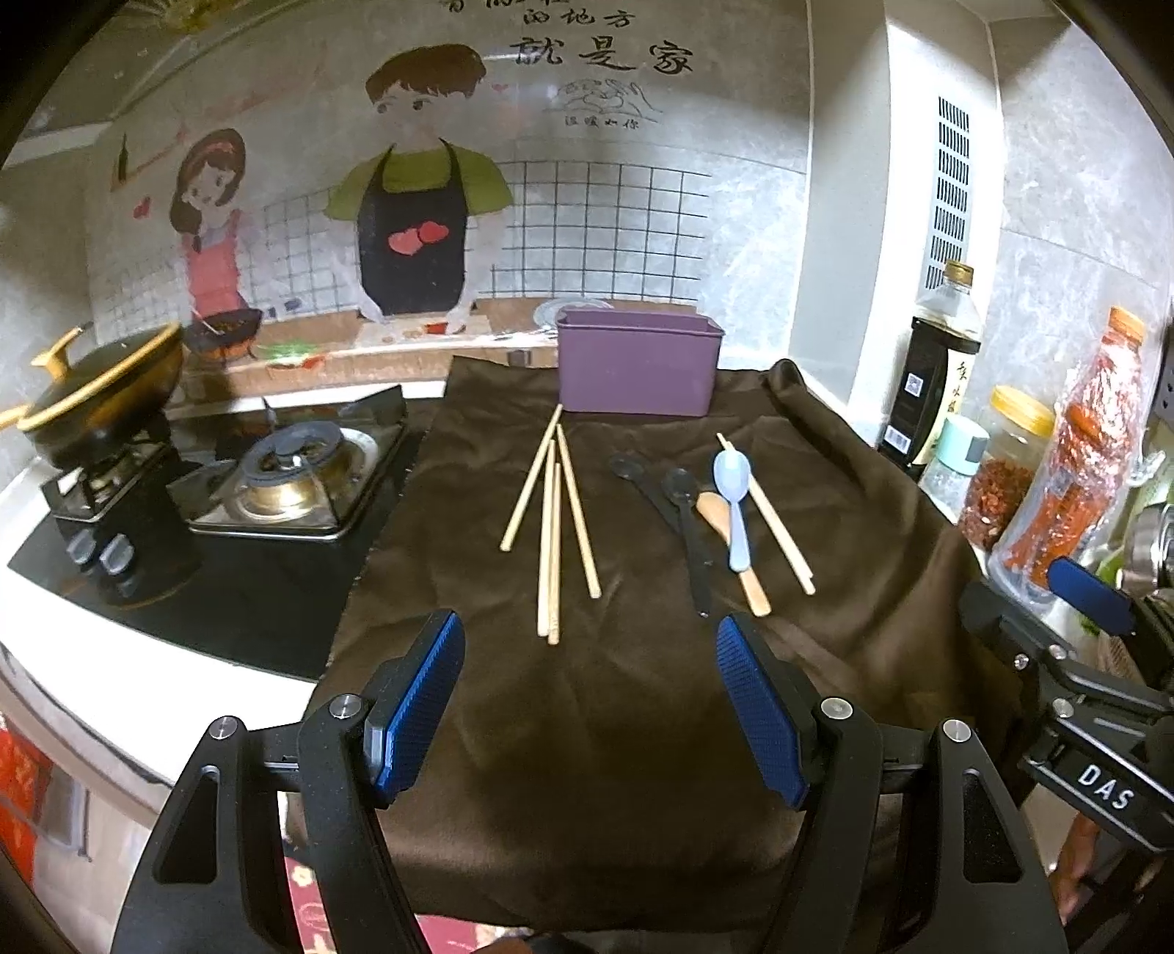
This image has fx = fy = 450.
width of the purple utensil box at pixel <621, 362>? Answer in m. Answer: Something like 0.177 metres.
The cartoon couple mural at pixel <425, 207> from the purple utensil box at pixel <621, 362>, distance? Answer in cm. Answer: roughly 34.9 centimetres
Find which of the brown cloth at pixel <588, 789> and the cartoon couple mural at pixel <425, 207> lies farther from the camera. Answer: The cartoon couple mural lies farther out.
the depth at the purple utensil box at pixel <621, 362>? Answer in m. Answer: Roughly 0.482 metres from the viewpoint.
